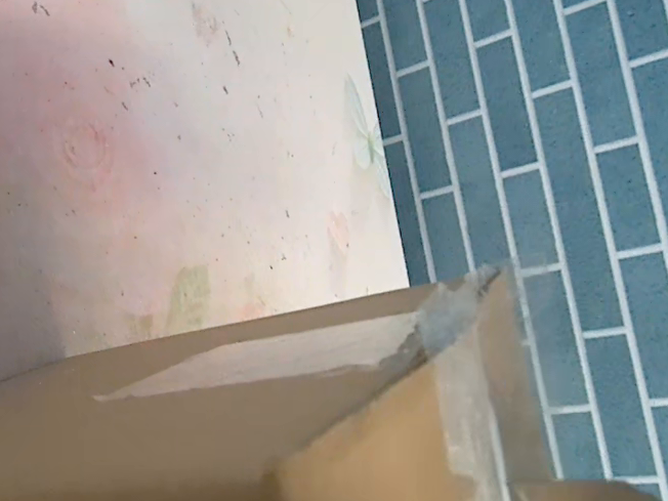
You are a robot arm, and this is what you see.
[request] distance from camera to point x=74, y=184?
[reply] 28.3 cm
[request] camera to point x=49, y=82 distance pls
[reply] 27.9 cm
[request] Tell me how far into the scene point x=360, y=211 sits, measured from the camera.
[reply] 60.5 cm
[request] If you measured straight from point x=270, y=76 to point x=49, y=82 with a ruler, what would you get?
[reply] 22.9 cm
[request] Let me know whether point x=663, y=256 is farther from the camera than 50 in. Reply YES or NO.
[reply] NO
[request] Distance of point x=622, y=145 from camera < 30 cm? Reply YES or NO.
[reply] NO
